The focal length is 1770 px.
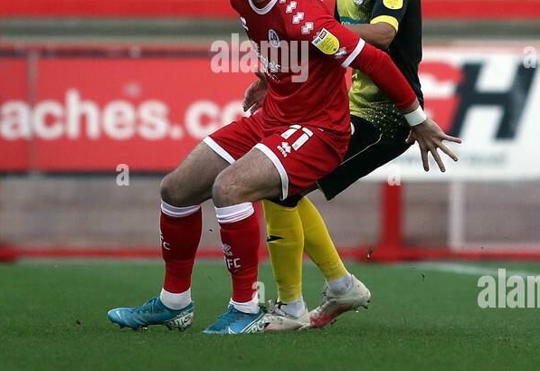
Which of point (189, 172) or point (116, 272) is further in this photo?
point (116, 272)

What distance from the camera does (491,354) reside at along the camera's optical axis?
682cm

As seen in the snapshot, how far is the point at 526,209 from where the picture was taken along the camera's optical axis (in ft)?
40.1

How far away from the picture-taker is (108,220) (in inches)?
481

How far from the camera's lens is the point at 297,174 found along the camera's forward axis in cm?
715

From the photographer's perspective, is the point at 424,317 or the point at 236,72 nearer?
the point at 424,317

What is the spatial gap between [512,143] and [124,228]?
8.85ft

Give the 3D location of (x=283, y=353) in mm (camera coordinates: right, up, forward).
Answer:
(51, -630, 6698)

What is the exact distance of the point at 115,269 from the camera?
11.3 metres

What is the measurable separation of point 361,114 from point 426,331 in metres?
0.97

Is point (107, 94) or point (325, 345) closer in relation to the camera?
point (325, 345)

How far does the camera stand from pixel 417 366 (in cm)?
643

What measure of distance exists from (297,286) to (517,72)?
4424mm

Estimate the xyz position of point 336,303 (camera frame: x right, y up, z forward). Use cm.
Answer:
(28, -51, 765)

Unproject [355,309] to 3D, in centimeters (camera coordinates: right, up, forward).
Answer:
(40, -58, 834)

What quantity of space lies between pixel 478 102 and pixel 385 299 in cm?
266

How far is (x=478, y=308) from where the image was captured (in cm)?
883

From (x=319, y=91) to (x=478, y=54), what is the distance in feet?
14.7

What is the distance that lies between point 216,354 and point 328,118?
46.9 inches

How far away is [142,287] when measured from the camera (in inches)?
389

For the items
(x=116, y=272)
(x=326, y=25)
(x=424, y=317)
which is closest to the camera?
(x=326, y=25)

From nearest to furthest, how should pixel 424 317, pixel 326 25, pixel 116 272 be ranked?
1. pixel 326 25
2. pixel 424 317
3. pixel 116 272

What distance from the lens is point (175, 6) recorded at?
12.2 m
